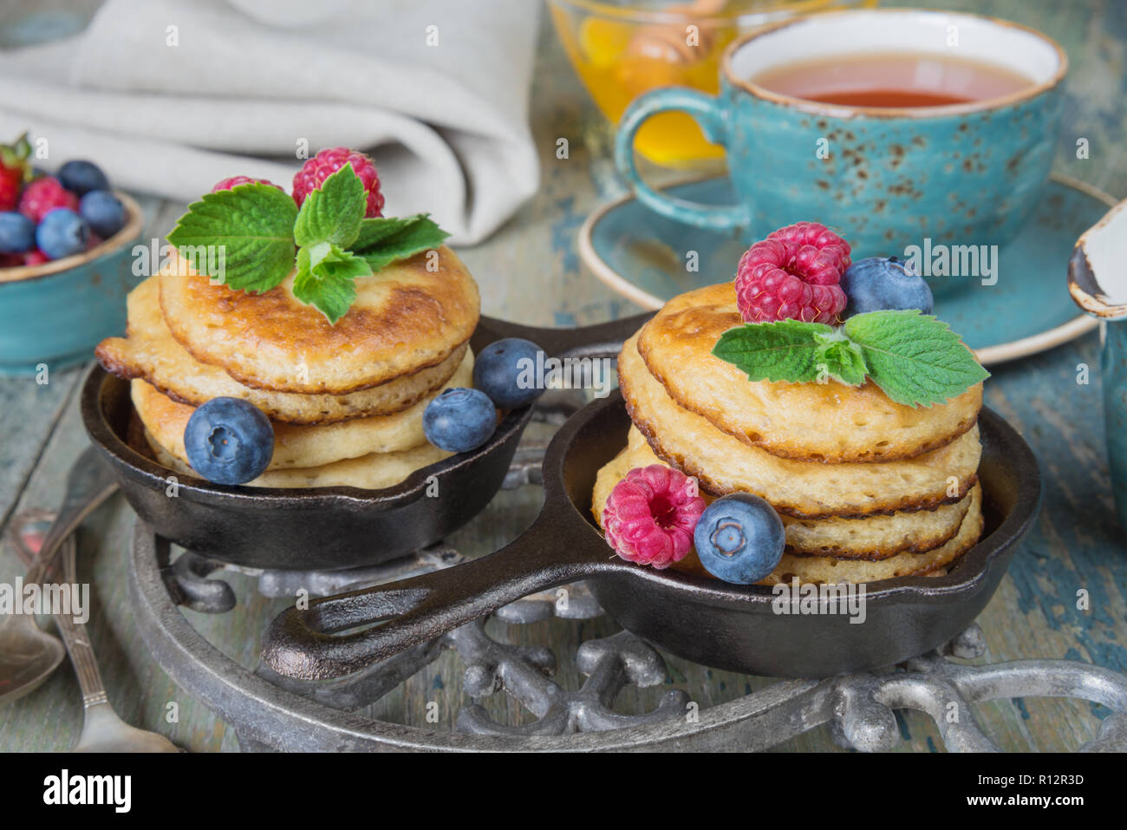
Of the pair the blue saucer and the cast iron skillet near (667,596), the one farther out is the blue saucer.
Of the mint sprig near (299,239) and the blue speckled teacup, the one in front from the camera's view is the mint sprig.
The depth of the golden brown pancake near (829,526) is 0.328 meters.
The range from the camera to the silver spoon near (94,689) is 0.357 meters.
